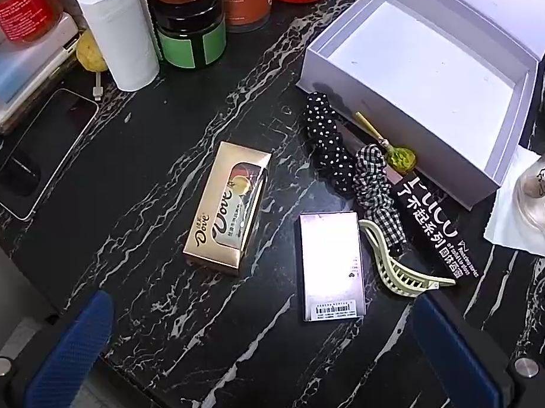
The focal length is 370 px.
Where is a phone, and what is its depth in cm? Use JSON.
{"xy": [44, 150], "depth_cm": 33.4}
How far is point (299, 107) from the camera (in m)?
0.364
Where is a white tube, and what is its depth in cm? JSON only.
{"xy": [118, 29], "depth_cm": 28.4}
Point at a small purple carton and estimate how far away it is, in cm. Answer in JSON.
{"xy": [332, 266], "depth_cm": 28.8}
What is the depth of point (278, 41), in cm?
39.7
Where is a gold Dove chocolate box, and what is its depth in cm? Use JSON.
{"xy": [228, 216], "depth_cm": 27.8}
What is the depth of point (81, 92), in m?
0.362
